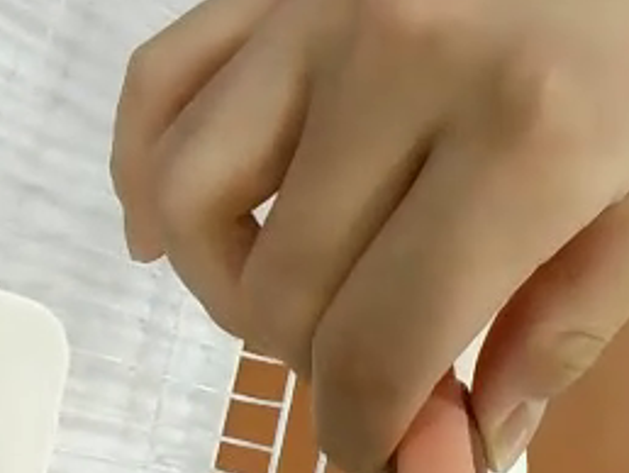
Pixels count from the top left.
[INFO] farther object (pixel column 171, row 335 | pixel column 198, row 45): Pixel column 171, row 335.
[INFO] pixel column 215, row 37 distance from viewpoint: 172mm.
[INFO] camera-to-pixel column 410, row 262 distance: 143mm.
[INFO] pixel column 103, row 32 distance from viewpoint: 461mm.
